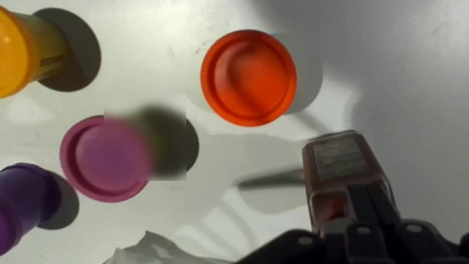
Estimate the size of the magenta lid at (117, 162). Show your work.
Real size ≈ 5.0 cm
Endpoints: (60, 150), (150, 169)
Size in pixels = sqrt((150 - 60)^2 + (169 - 150)^2) = 92 px
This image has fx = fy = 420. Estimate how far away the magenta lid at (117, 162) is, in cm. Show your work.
Distance from the camera = focal length * real size / size in pixels = 420 * 5.0 / 92 = 22.8 cm
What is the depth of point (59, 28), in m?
0.263
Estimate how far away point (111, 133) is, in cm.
23.2
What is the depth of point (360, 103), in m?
0.277
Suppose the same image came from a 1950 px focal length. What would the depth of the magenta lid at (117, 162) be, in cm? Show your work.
Distance from the camera = focal length * real size / size in pixels = 1950 * 5.0 / 92 = 106.0 cm
